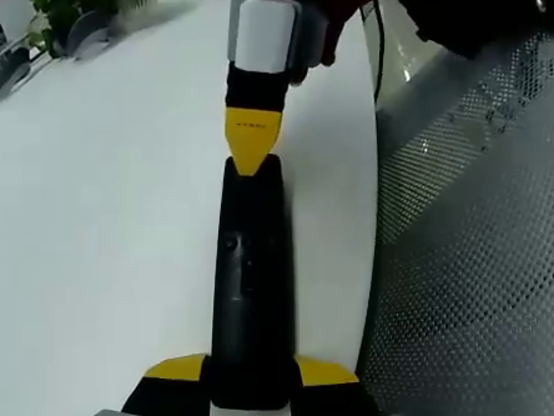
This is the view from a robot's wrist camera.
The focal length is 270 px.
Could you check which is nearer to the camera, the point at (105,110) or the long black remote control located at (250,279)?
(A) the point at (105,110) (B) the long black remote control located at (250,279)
B

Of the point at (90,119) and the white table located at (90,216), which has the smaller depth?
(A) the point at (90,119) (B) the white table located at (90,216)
B

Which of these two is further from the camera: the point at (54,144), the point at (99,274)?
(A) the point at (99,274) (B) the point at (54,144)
B

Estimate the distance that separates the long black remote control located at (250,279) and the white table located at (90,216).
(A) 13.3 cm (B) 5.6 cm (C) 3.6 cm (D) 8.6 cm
A

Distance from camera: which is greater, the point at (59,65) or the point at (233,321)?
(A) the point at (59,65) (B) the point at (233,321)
A

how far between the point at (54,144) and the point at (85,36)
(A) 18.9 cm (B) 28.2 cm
B

